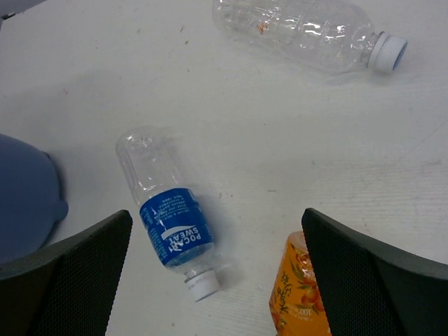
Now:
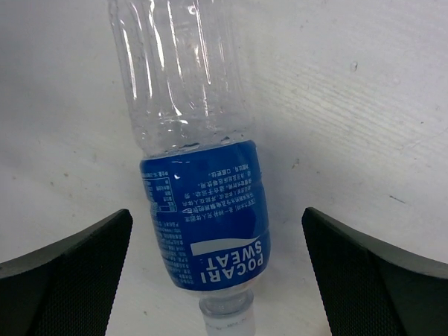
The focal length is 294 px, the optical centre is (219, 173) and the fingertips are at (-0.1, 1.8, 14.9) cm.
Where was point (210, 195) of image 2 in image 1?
[164, 210]
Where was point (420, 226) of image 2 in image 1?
[288, 198]
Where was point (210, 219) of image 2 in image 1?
[166, 220]
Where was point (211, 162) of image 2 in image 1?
[161, 196]
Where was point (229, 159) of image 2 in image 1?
[170, 194]
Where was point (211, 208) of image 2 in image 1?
[165, 215]
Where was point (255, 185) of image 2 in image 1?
[189, 203]
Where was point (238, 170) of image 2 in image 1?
[176, 198]
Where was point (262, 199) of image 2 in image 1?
[195, 209]
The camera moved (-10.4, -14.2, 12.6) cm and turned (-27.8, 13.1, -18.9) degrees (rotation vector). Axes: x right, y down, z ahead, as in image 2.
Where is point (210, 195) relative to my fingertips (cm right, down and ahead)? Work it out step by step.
Match in image 1: (164, 210)
Lens distortion: small
Corrected for the turn = (164, 210) rotated by (27.8, -13.1, 18.9) degrees = (98, 25)
Parallax in y = 25 - 195 = -170 px
Pixels from centre = 25 - 173 = -148 px
Depth = (focal length × move down - pixels from centre × move ahead) / parallax = (294 × (-14.2) - (-148) × 12.6) / (-170) = (-4174.8 - (-1864.8)) / (-170) = -2310 / (-170) = 13.6 cm
Right of the camera = (x - centre x) × depth / focal length = (210 - 219) × 13.6 / 294 = -0.4 cm
Down from the camera = (y - centre y) × depth / focal length = (195 - 173) × 13.6 / 294 = 1.0 cm
From the fingertips = (right, down, depth) - fingertips = (-0.4, 1.0, 13.6) - (-0.1, 1.8, 14.9) = (-0.3, -0.8, -1.3) cm
If I closed now, would that point be between the fingertips? maybe
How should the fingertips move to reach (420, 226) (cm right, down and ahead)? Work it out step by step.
Match in image 1: (288, 198)
Lens distortion: small
Corrected for the turn = (288, 198) rotated by (27.8, -13.1, 18.9) degrees = (234, 63)
Parallax in x = 234 - 420 = -186 px
Pixels from centre = 234 - 219 = 15 px
Depth = (focal length × move right - pixels from centre × move ahead) / parallax = (294 × (-10.4) - 15 × 12.6) / (-186) = (-3057.6 - 189) / (-186) = -3246.6 / (-186) = 17.5 cm
Right of the camera ≈ 12.2 cm
Down from the camera ≈ 3.2 cm
From the fingertips = (right, down, depth) - fingertips = (12.2, 3.2, 17.5) - (-0.1, 1.8, 14.9) = (12.3, 1.4, 2.6) cm
If I closed now, would that point be between the fingertips? no
